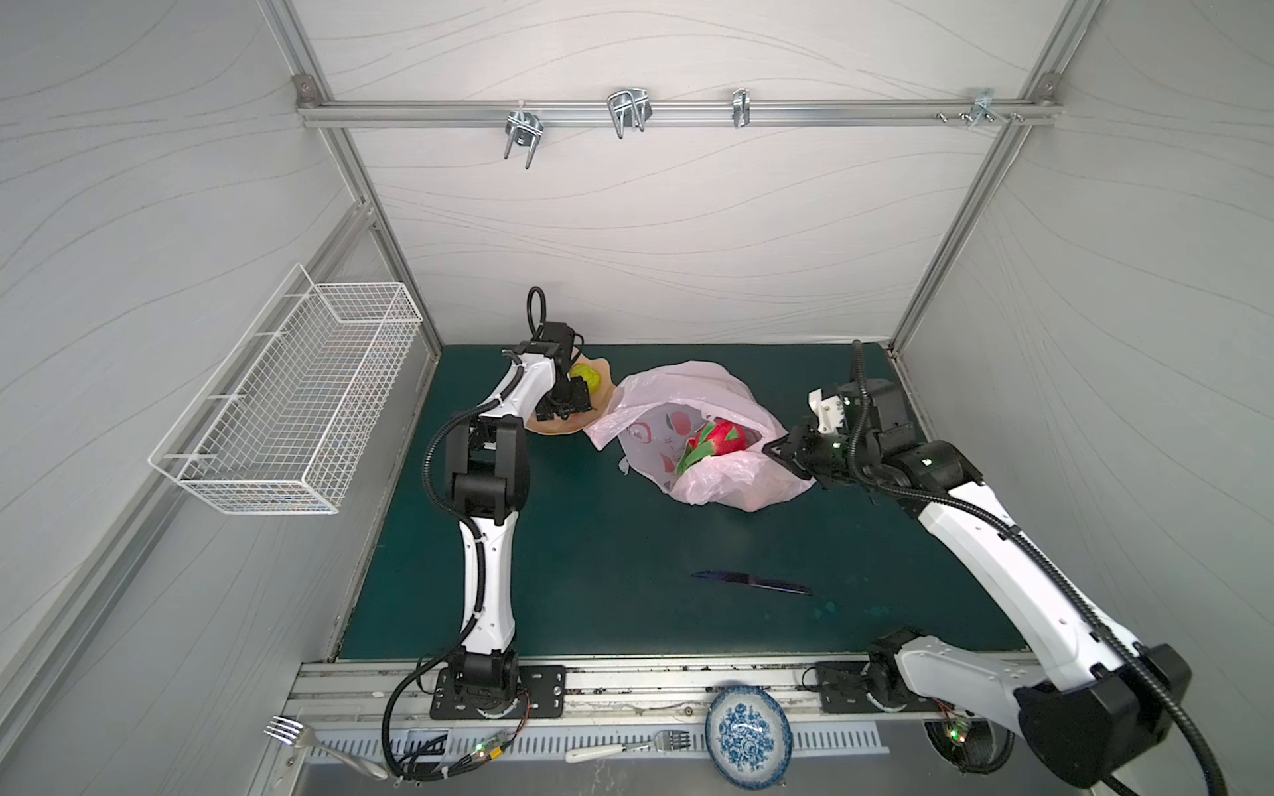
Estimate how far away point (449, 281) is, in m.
1.118
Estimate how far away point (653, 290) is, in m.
1.148
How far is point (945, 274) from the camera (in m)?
1.089
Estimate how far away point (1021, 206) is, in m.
0.884
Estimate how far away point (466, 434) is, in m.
0.606
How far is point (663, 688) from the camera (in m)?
0.769
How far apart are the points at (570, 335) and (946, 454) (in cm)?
63.0
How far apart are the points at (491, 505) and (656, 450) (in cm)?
47.0
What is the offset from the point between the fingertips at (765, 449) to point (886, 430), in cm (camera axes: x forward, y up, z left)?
-19.5, 4.6, -9.5
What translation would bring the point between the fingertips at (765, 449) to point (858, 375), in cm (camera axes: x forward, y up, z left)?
-18.9, 11.1, -6.6
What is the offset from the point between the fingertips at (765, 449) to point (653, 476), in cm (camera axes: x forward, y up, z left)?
14.6, -6.9, 17.6
